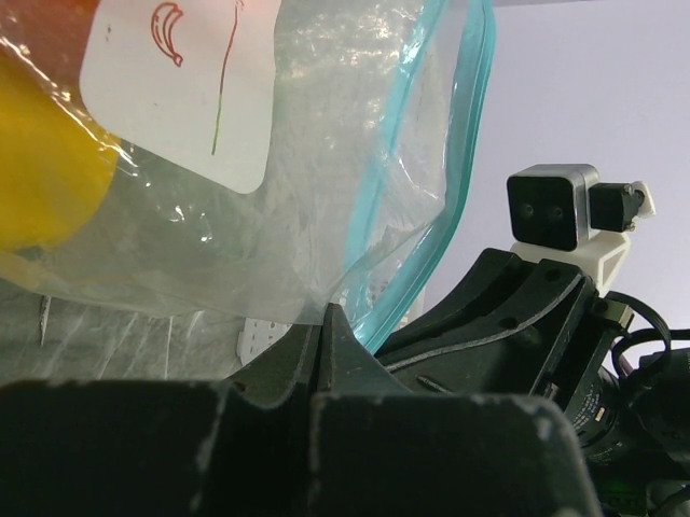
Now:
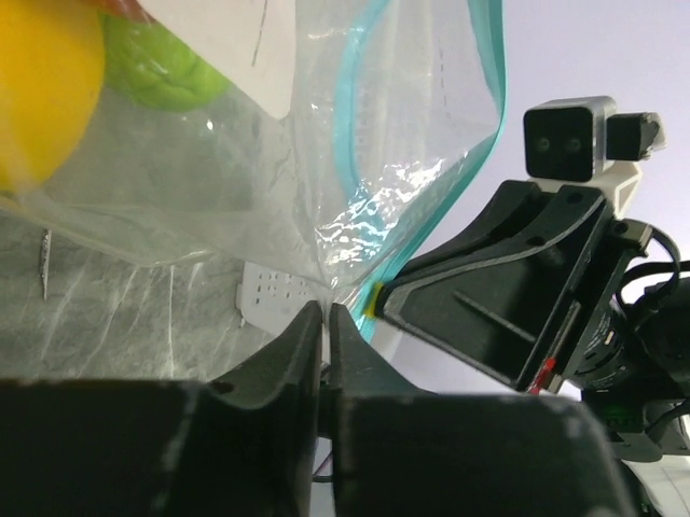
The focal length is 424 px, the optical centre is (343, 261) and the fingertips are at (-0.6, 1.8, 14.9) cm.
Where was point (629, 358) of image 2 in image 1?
[625, 433]
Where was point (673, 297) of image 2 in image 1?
[666, 374]
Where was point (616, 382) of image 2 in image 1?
[614, 457]
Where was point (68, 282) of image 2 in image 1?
[66, 329]
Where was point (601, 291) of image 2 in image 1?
[581, 373]
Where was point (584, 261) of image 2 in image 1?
[563, 341]
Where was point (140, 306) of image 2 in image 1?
[136, 353]
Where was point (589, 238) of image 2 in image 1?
[567, 317]
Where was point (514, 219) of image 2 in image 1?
[492, 292]
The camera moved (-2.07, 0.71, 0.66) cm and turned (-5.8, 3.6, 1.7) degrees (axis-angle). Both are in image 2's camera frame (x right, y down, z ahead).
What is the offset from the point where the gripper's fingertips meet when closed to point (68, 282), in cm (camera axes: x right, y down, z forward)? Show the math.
Same point in image 1: (66, 329)
Lens distortion: small
Corrected for the turn = (66, 329) rotated by (5.8, -3.6, -1.7) degrees = (32, 296)
Parallax in x = 32 − 68 = -36 px
Pixels from centre = 32 − 343 = -311 px
Depth = (focal length × move right − pixels from centre × move ahead) / parallax = (424 × (-2.07) − (-311) × 0.66) / (-36) = (-877.68 − (-205.26)) / (-36) = -672.42 / (-36) = 18.7 cm
Right of the camera ≈ -12.3 cm
Down from the camera ≈ 1.0 cm
Offset = (right, down, depth) − fingertips = (-12.3, 1.0, 18.7) − (-0.6, 1.8, 14.9) = (-11.7, -0.8, 3.8) cm
Between the fingers? no
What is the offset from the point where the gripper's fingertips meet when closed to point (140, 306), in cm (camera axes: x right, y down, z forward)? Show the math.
Same point in image 1: (136, 353)
Lens distortion: small
Corrected for the turn = (136, 353) rotated by (5.8, -3.6, -1.7) degrees = (108, 318)
Parallax in x = 108 − 140 = -32 px
Pixels from centre = 108 − 343 = -235 px
Depth = (focal length × move right − pixels from centre × move ahead) / parallax = (424 × (-2.07) − (-235) × 0.66) / (-32) = (-877.68 − (-155.1)) / (-32) = -722.58 / (-32) = 22.6 cm
Right of the camera = (x − centre x) × depth / focal length = (140 − 343) × 22.6 / 424 = -10.8 cm
Down from the camera = (y − centre y) × depth / focal length = (306 − 261) × 22.6 / 424 = 2.4 cm
Offset = (right, down, depth) − fingertips = (-10.8, 2.4, 22.6) − (-0.6, 1.8, 14.9) = (-10.2, 0.6, 7.7) cm
Between the fingers? no
